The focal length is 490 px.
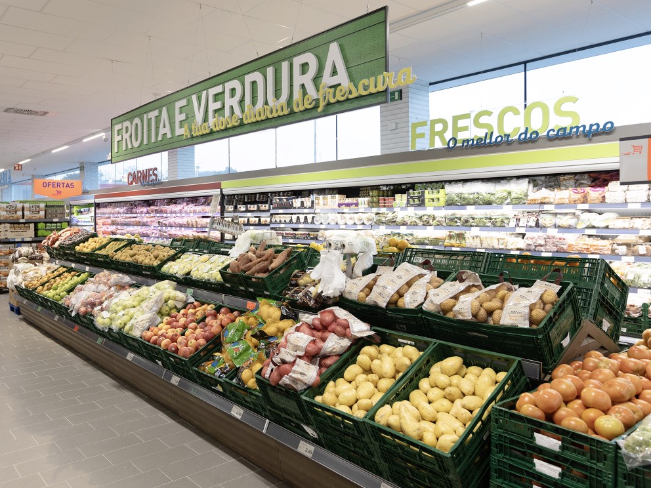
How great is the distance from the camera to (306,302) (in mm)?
3058

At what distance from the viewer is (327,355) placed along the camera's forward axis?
2627mm

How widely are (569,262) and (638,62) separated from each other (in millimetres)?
6155

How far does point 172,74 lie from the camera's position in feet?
27.7

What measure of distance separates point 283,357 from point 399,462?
2.73 feet

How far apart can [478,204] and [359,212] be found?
211cm

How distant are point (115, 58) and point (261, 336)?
621 centimetres

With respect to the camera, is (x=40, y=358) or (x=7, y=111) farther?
(x=7, y=111)

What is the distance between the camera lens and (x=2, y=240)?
9.84 meters

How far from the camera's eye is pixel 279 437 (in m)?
2.69

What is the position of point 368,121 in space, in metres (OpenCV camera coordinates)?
(0.86, -2.50, 9.95)

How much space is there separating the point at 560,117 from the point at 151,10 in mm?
4926

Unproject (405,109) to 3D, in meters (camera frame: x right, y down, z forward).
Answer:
(1.48, -2.49, 9.16)

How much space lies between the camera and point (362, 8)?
5.95 m

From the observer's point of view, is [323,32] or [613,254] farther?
[613,254]

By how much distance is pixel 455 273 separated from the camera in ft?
9.23

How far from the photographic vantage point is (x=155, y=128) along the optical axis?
17.6 ft

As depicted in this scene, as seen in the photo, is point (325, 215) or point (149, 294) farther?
point (325, 215)

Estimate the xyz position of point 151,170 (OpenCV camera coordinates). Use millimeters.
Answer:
(-4241, -1802, 11560)

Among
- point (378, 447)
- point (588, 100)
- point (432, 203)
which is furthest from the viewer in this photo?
point (588, 100)

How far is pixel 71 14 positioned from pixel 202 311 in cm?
428

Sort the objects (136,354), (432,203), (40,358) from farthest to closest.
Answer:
(432,203), (40,358), (136,354)

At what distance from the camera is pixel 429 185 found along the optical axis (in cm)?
632
